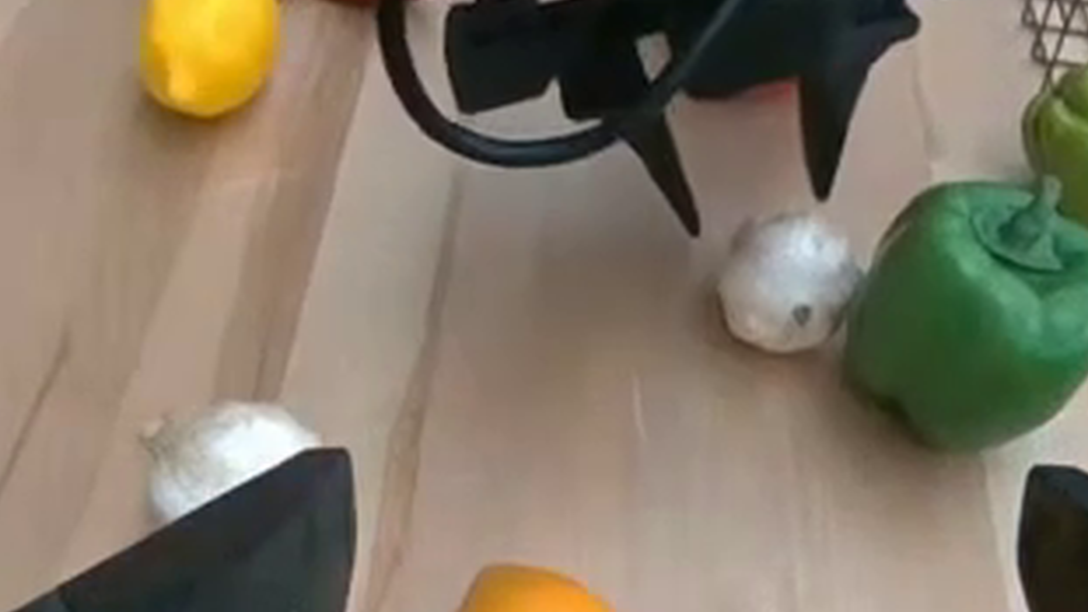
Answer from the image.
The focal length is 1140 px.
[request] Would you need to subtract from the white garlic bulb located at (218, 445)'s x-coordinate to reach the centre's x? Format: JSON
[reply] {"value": "no"}
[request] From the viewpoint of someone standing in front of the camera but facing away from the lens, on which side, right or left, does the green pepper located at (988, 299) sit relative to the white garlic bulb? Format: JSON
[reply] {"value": "right"}
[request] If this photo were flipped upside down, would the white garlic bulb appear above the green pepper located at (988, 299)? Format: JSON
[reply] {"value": "yes"}
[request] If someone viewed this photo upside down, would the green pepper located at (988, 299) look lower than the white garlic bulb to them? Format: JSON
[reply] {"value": "yes"}
